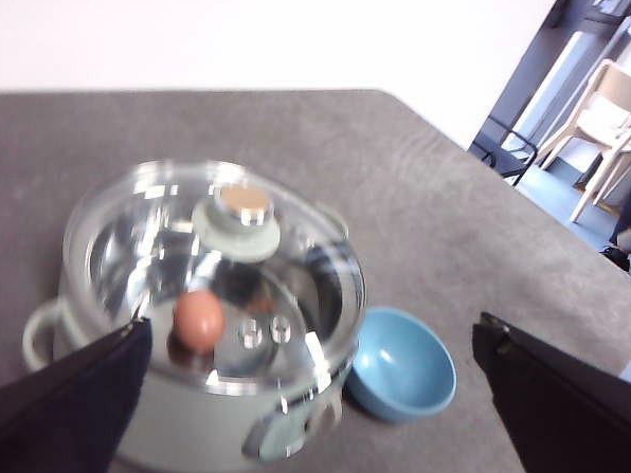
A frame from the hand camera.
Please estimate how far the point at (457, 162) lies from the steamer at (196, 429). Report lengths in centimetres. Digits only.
84

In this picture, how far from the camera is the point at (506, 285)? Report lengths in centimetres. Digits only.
74

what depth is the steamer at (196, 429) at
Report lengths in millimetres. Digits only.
325

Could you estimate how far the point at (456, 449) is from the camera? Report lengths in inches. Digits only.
19

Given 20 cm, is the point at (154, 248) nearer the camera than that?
no

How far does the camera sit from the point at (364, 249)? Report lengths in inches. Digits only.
27

